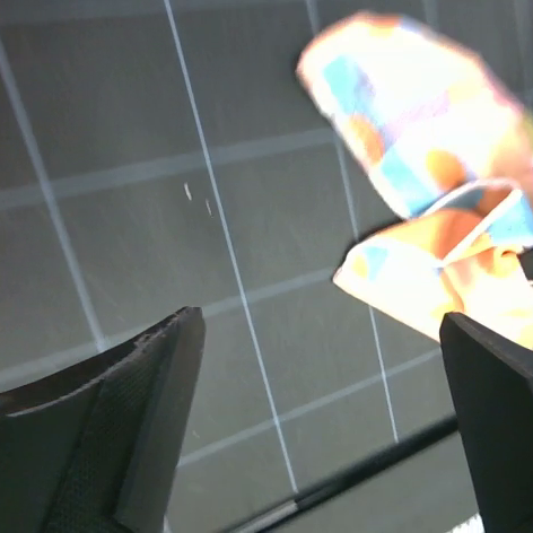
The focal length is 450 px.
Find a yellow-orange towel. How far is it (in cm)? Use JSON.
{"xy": [450, 149], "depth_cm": 38.1}
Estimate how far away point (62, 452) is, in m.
0.070
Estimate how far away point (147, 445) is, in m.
0.103
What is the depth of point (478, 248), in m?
0.357
